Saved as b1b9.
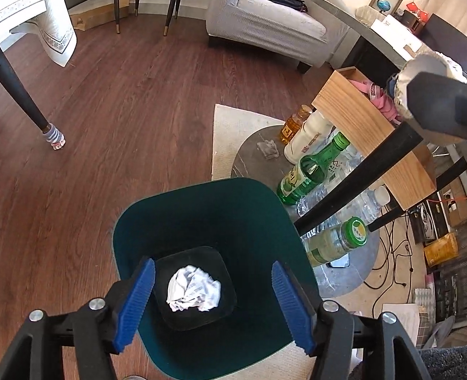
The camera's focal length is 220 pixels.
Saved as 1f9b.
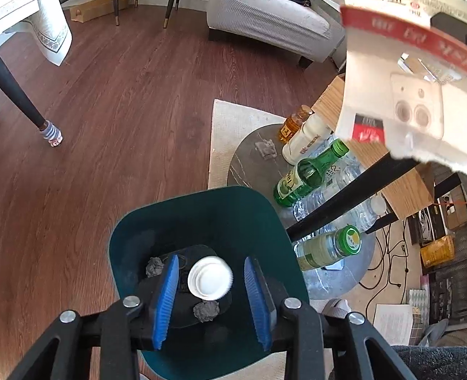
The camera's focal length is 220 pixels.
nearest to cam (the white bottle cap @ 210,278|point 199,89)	The white bottle cap @ 210,278
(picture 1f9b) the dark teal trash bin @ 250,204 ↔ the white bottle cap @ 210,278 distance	0.210 m
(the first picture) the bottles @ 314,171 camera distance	0.405 m
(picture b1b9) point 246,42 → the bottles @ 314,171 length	0.924 m
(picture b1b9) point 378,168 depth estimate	0.205 m
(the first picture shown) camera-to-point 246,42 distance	0.966 m
